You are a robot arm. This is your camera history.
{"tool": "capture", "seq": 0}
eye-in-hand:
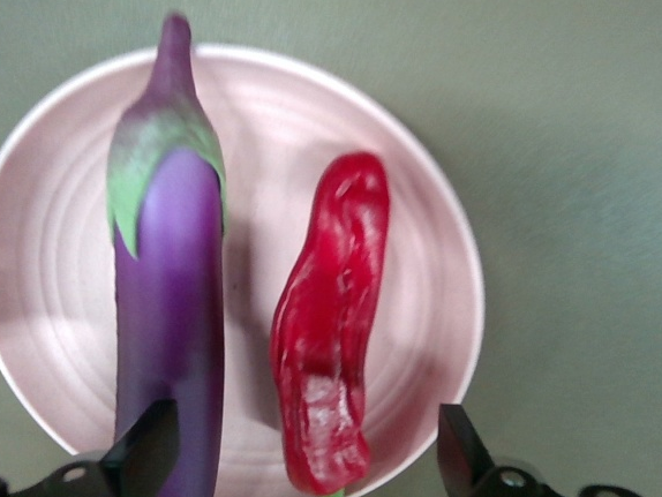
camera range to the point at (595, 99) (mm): 166
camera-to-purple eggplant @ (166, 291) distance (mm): 137
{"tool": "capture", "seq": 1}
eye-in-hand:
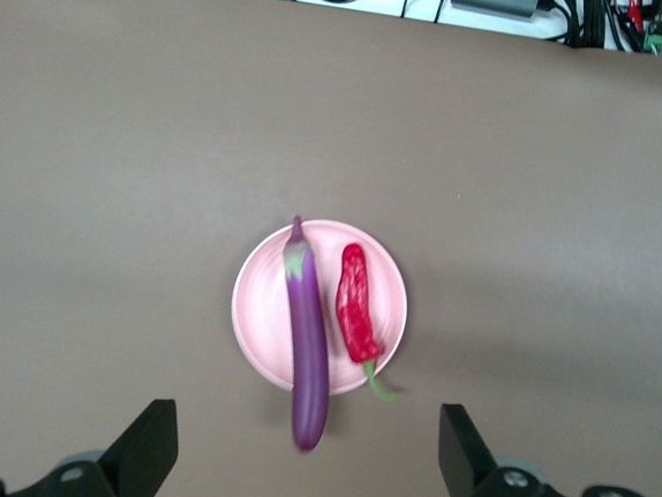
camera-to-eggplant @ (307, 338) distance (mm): 478
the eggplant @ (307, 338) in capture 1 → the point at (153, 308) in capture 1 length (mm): 203
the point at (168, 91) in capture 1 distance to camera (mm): 544
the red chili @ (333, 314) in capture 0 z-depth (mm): 161
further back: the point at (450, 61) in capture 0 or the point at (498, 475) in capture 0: point at (450, 61) in capture 0
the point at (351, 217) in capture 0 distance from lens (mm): 155
